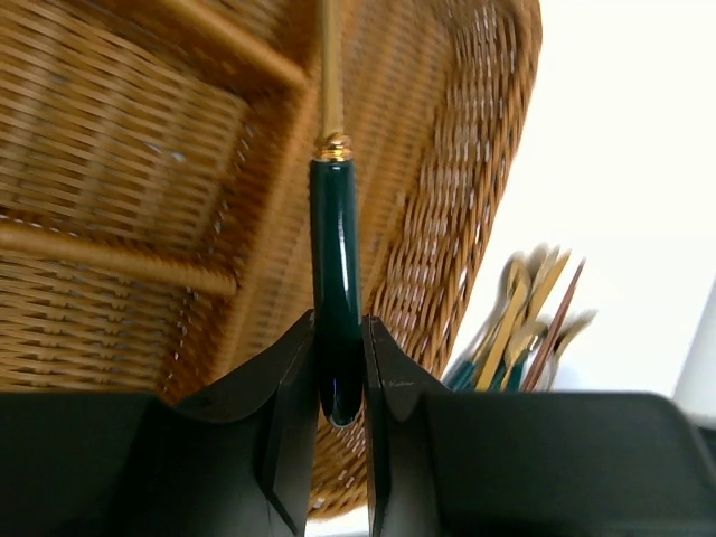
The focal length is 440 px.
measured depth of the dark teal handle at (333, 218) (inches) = 4
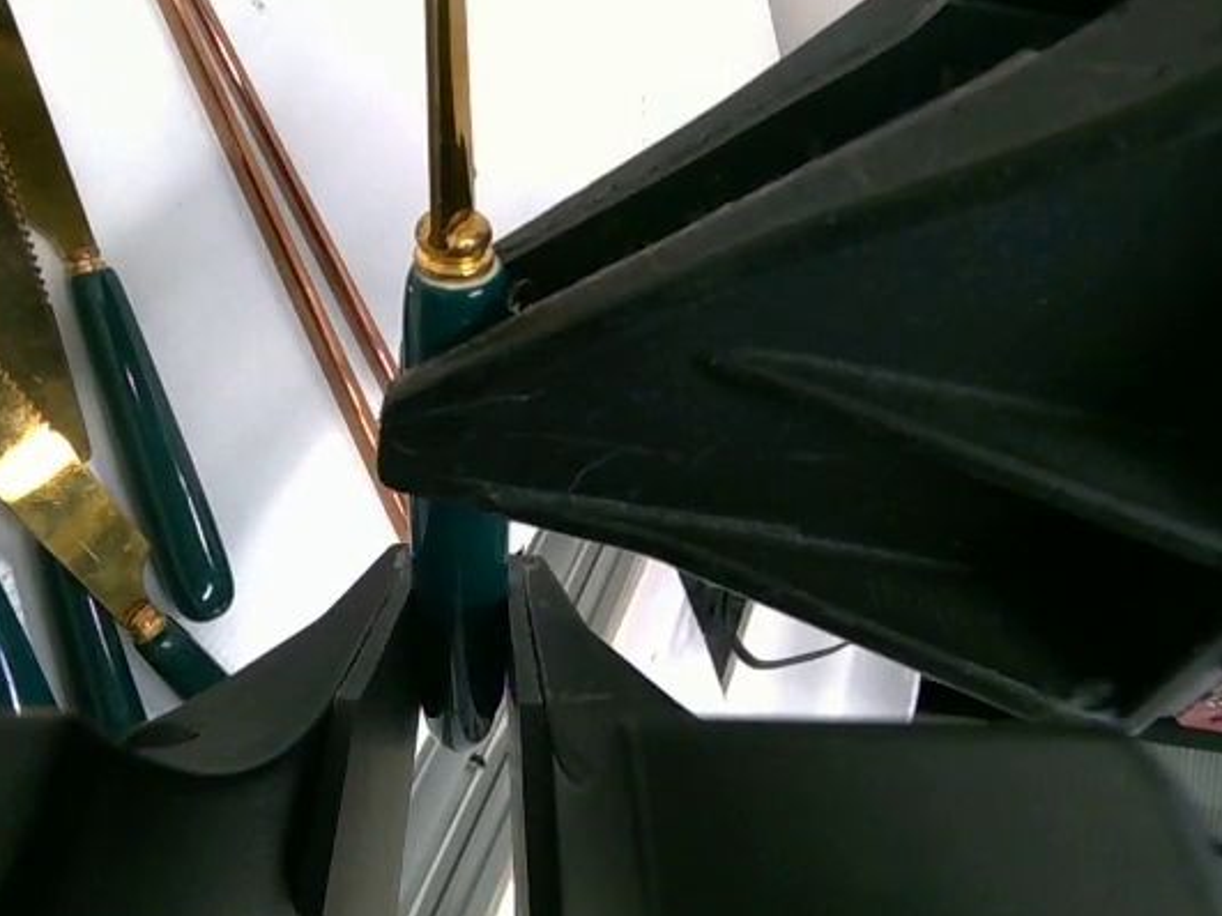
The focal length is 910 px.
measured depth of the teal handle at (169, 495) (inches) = 8
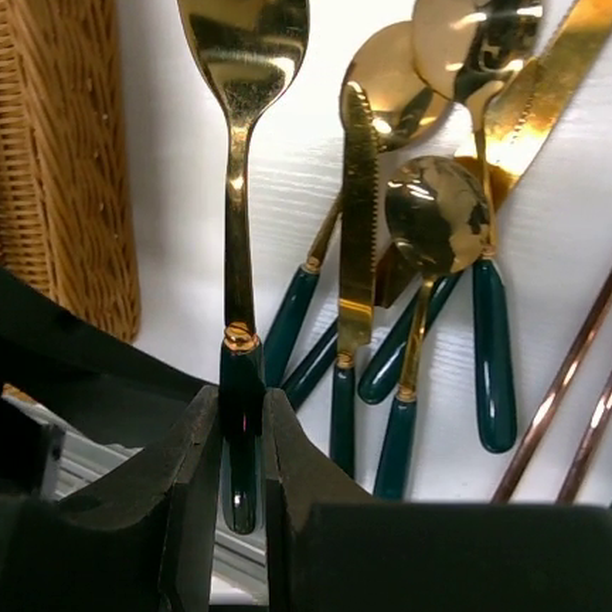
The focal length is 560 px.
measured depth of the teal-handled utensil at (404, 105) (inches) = 8
